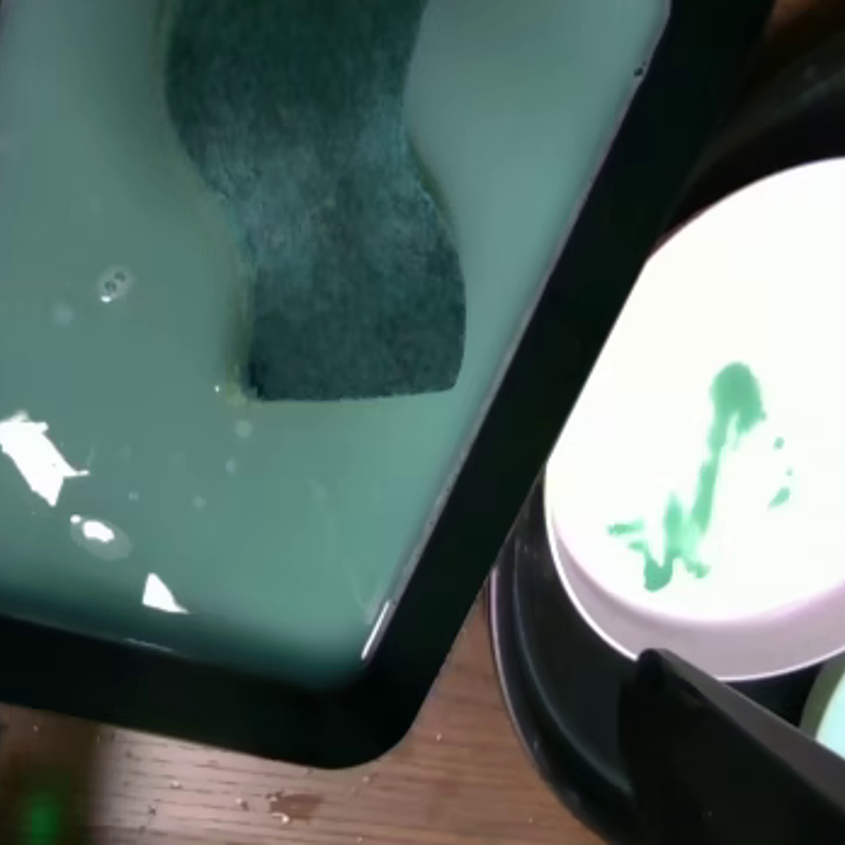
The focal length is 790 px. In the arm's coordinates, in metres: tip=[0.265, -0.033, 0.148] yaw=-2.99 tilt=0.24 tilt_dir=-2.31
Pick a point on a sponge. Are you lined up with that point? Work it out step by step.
Sponge: pixel (316, 214)
Going straight down, the gripper lands at: (211, 369)
Error right in the image: about 0.026 m
Error up in the image: about 0.047 m
Image right, in the arm's axes = (cos(yaw), sin(yaw)) = (cos(-2.99), sin(-2.99)) = (-0.989, -0.151)
Image up, in the arm's axes = (-sin(yaw), cos(yaw)) = (0.151, -0.989)
Move = error right * image right + error up * image up = 0.026 * (-0.989, -0.151) + 0.047 * (0.151, -0.989) = (-0.019, -0.050) m
New position = tip + move = (0.265, -0.033) + (-0.019, -0.050) = (0.246, -0.083) m
Distance to move = sqrt((-0.019)^2 + (-0.050)^2) = 0.053 m
Lined up (within 0.02 m)? 0.053 >= 0.02, so no
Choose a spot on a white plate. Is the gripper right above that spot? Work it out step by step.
White plate: pixel (802, 409)
Going straight down, the gripper lands at: (211, 369)
Error right in the image: about 0.205 m
Error up in the image: about -0.021 m
Image right, in the arm's axes = (cos(yaw), sin(yaw)) = (cos(-2.99), sin(-2.99)) = (-0.989, -0.151)
Image up, in the arm's axes = (-sin(yaw), cos(yaw)) = (0.151, -0.989)
Move = error right * image right + error up * image up = 0.205 * (-0.989, -0.151) + (-0.021) * (0.151, -0.989) = (-0.206, -0.010) m
New position = tip + move = (0.265, -0.033) + (-0.206, -0.010) = (0.059, -0.043) m
Distance to move = sqrt((-0.206)^2 + (-0.010)^2) = 0.206 m
Lined up (within 0.02 m)? 0.206 >= 0.02, so no
